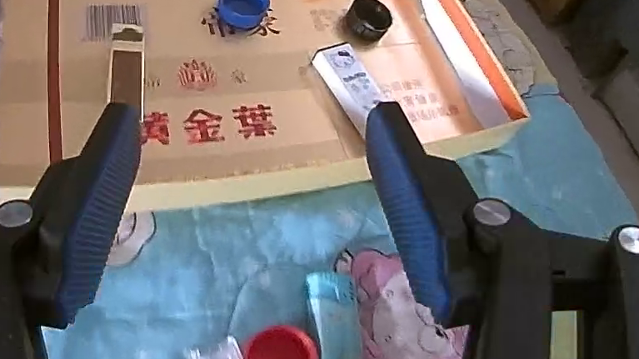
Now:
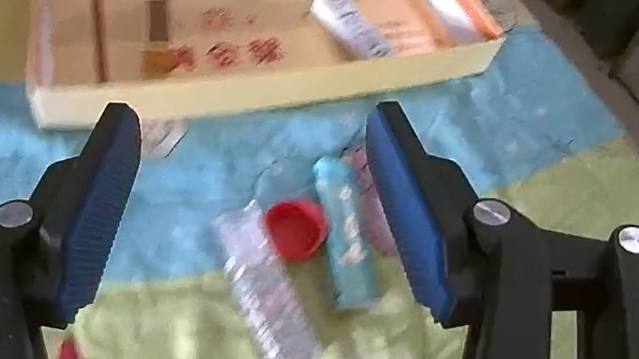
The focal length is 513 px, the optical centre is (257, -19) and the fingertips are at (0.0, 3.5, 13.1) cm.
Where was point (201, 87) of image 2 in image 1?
[174, 169]
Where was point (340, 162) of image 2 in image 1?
[335, 274]
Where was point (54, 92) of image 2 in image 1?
out of view
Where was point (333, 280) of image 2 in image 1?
out of view
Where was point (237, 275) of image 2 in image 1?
out of view
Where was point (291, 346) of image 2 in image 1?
out of view
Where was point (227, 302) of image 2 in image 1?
out of view
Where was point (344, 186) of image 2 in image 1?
[339, 305]
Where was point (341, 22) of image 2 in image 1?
[347, 87]
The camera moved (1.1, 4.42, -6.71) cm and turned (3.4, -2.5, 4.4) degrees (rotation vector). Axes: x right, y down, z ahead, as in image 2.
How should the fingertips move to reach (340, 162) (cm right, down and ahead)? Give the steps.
In image 1: (335, 274)
Lens distortion: too large to triangulate
Depth by eye ≈ 25.6 cm
Right of the camera ≈ 4.3 cm
Down from the camera ≈ 9.6 cm
From the fingertips = (right, down, depth) - fingertips = (4.3, 9.6, 25.6) - (0.0, 3.5, 13.1) = (4.3, 6.1, 12.5) cm
If I closed now, would that point be between the fingertips? no
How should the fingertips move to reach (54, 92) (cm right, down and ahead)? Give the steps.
In image 1: out of view, so can't triangulate
Depth by eye ≈ 23.4 cm
Right of the camera ≈ -10.0 cm
Down from the camera ≈ 5.5 cm
From the fingertips = (right, down, depth) - fingertips = (-10.0, 5.5, 23.4) - (0.0, 3.5, 13.1) = (-10.0, 2.0, 10.3) cm
If I closed now, would that point be between the fingertips? no
